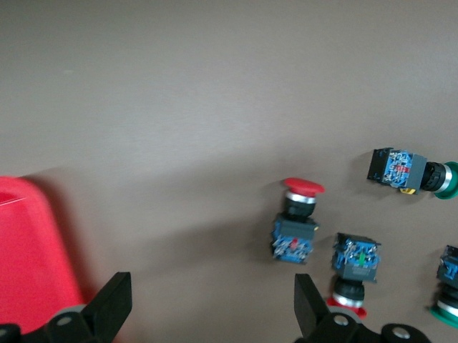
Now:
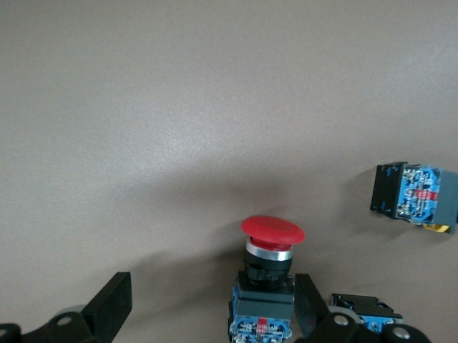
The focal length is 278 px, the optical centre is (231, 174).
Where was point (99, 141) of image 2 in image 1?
[194, 123]
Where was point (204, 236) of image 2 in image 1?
[257, 189]
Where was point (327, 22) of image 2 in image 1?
[348, 51]
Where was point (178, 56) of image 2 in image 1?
[248, 69]
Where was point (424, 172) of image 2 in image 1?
[403, 154]
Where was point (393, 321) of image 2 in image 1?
[375, 246]
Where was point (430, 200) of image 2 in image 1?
[405, 172]
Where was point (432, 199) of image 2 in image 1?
[406, 172]
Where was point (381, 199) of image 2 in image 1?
[374, 171]
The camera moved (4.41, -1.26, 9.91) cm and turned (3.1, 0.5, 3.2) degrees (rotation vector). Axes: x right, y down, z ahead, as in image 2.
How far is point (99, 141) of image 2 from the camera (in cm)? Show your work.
Match in image 1: (194, 123)
Lens distortion: small
With the camera's turn undone = (194, 123) rotated by (-3.1, -0.5, -3.2) degrees = (189, 141)
Shift in x = 189 - 99 = 90 px
Pixels from centre = 189 - 231 = -42 px
Depth = (focal length · move right - pixels from centre · move ahead) / shift = (278 · 4.41 - (-42) · 9.91) / 90 = (1225.98 - (-416.22)) / 90 = 1642.2 / 90 = 18.2 cm
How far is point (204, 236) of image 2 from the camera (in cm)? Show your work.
Match in image 1: (257, 189)
Lens distortion: small
With the camera's turn undone = (257, 189) rotated by (-3.1, -0.5, -3.2) degrees = (256, 203)
Shift in x = 256 - 204 = 52 px
Pixels from centre = 256 - 231 = 25 px
Depth = (focal length · move right - pixels from centre · move ahead) / shift = (278 · 4.41 - 25 · 9.91) / 52 = (1225.98 - 247.75) / 52 = 978.23 / 52 = 18.8 cm
